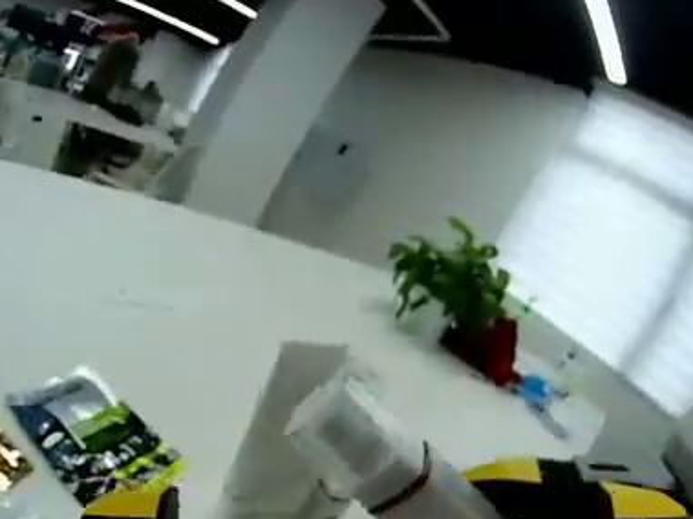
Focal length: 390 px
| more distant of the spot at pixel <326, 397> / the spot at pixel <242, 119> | spot at pixel <242, 119> |
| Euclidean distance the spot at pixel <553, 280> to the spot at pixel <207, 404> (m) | 2.369 |
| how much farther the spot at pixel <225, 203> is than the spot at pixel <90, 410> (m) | 2.691 |
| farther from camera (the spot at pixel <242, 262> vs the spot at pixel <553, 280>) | spot at pixel <553, 280> |
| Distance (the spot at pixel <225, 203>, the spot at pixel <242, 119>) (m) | 0.678 |
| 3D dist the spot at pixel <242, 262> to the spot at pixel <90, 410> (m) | 0.655 |
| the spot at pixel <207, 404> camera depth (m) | 0.407 |
